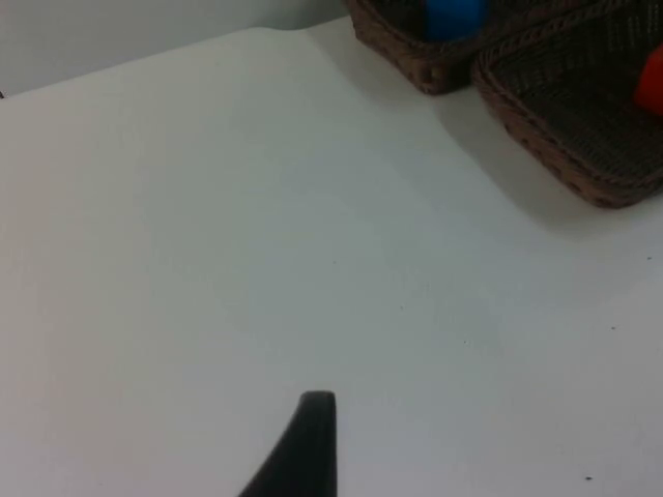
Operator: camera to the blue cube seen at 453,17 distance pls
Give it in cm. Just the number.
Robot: 59.7
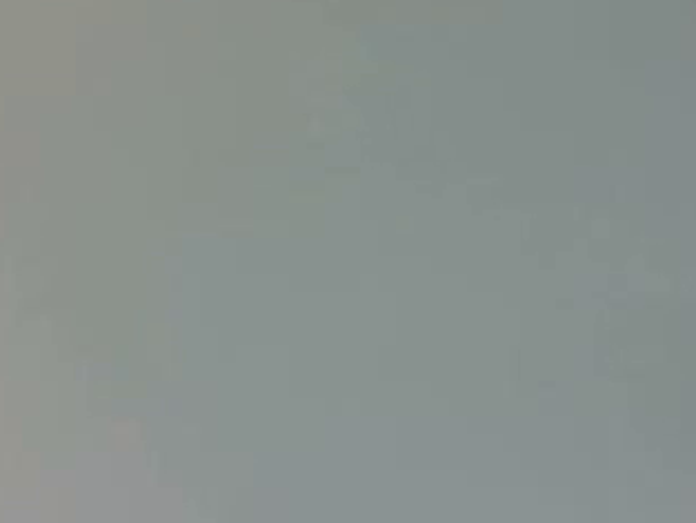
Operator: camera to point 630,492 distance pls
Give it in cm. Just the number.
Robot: 49.6
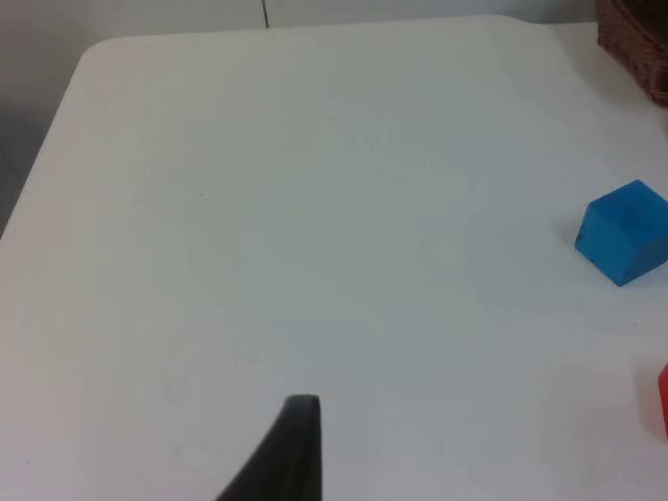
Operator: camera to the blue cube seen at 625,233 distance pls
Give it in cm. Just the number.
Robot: 46.0
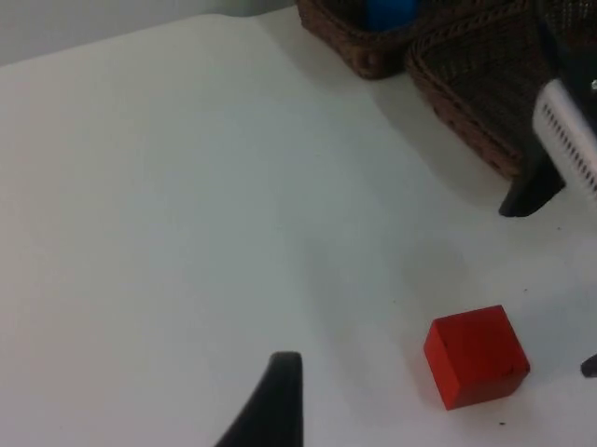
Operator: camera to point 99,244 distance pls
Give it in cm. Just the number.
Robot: 49.8
